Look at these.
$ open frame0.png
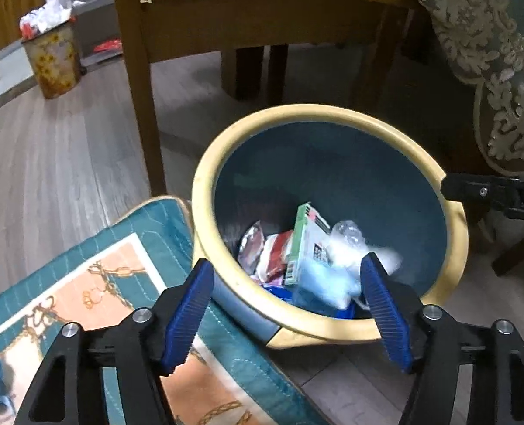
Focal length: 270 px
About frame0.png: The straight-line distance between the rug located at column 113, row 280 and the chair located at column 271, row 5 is 292 mm.
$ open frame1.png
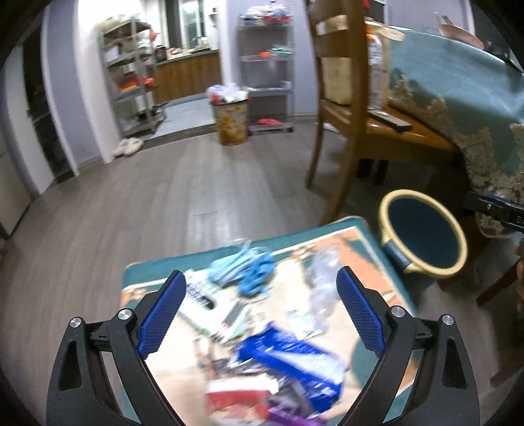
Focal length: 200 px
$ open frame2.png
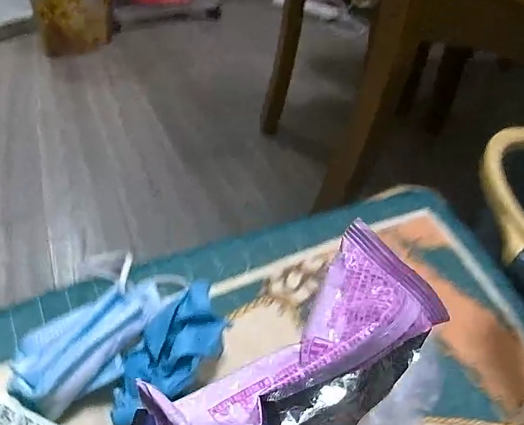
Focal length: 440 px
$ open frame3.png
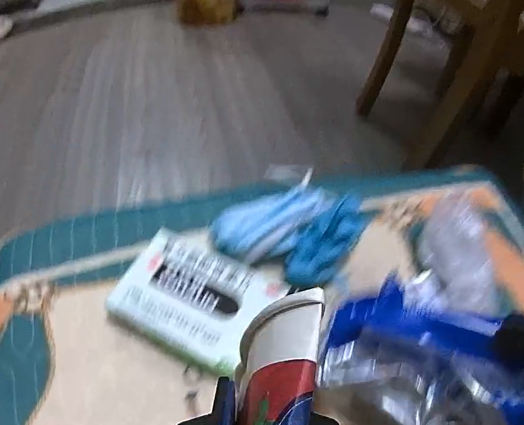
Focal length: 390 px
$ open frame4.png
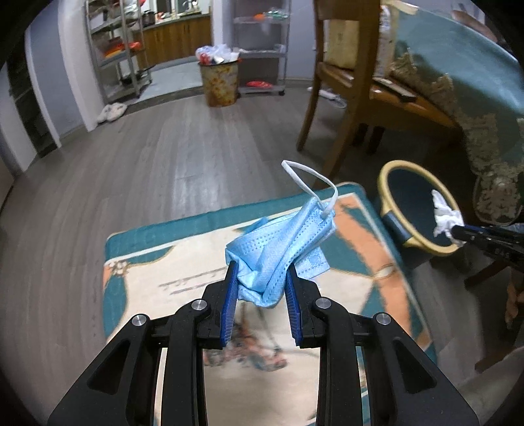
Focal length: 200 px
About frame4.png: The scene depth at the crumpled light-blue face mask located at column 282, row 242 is 119 mm.
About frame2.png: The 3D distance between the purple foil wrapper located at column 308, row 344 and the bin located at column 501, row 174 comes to 297 mm.
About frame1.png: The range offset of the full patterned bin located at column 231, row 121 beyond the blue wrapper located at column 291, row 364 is 928 mm.
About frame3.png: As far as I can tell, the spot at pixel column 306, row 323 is 84 mm from the camera.
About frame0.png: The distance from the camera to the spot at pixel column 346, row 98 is 812 mm.
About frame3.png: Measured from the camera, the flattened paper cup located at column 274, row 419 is 71 mm away.
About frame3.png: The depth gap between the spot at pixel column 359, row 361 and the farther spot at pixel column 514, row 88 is 585 mm.
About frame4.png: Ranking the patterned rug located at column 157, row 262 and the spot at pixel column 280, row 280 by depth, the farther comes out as the patterned rug located at column 157, row 262.
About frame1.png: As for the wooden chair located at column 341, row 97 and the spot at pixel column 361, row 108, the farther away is the wooden chair located at column 341, row 97.
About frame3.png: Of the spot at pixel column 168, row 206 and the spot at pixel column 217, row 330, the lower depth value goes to the spot at pixel column 217, row 330.
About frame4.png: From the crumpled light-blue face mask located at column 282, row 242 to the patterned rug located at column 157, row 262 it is 248 mm.
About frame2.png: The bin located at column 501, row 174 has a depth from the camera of 342 mm.
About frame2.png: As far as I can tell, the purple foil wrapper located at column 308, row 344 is 131 mm from the camera.
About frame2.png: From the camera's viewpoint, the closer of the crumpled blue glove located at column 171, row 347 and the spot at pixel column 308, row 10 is the crumpled blue glove located at column 171, row 347.
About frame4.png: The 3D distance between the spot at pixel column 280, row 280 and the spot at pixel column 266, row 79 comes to 1473 mm.
